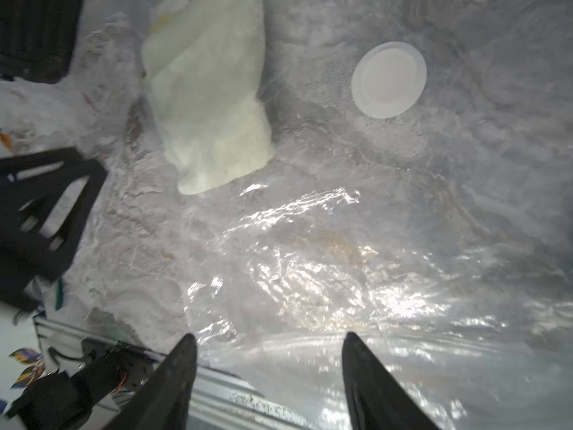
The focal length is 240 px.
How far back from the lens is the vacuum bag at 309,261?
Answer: 289 millimeters
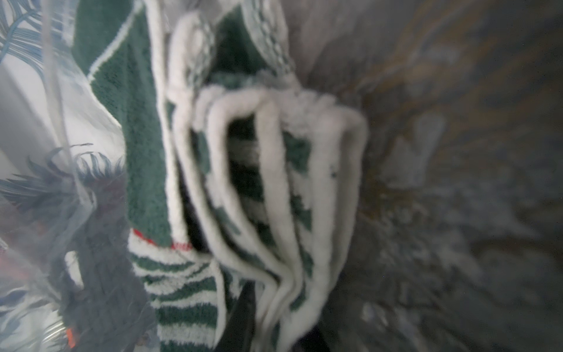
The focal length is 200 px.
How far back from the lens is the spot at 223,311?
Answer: 93 millimeters
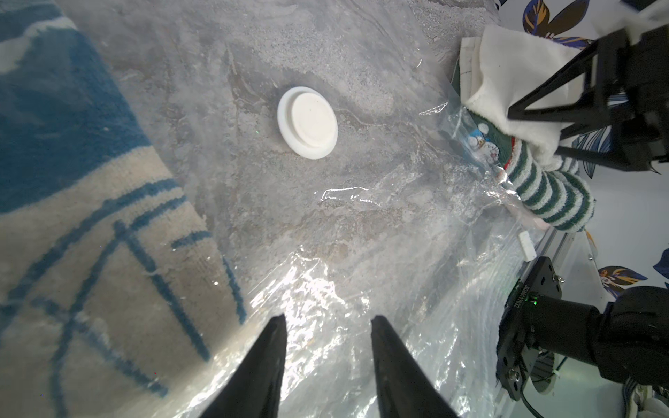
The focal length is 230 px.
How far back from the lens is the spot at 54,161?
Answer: 94 millimeters
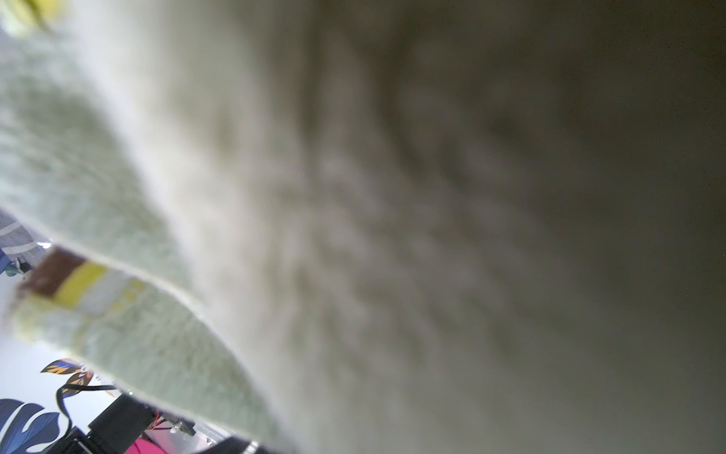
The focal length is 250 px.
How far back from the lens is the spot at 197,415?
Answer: 77 millimeters
